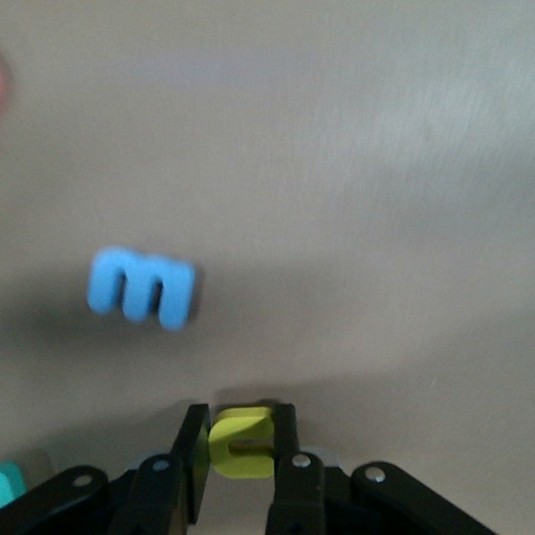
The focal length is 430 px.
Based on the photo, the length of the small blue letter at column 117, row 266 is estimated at thirty-nine millimetres.
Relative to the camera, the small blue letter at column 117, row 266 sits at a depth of one hundred sixty millimetres.
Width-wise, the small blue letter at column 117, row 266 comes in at twenty-five millimetres.
